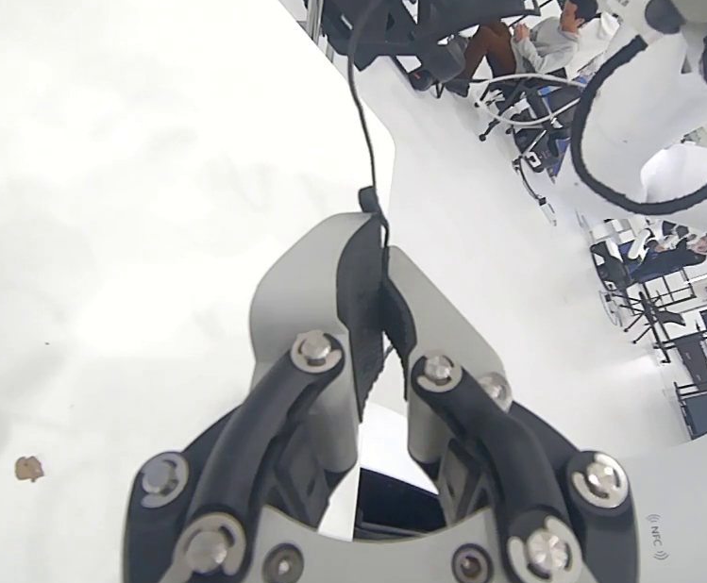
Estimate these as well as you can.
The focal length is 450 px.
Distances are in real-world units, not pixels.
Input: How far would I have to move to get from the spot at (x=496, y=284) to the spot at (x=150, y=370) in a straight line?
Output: Just about 283.9 cm.
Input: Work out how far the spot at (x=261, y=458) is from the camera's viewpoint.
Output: Maybe 7.6 cm.
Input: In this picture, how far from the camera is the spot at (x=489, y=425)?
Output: Depth: 7.8 cm.
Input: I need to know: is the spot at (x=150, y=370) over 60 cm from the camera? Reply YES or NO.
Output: NO
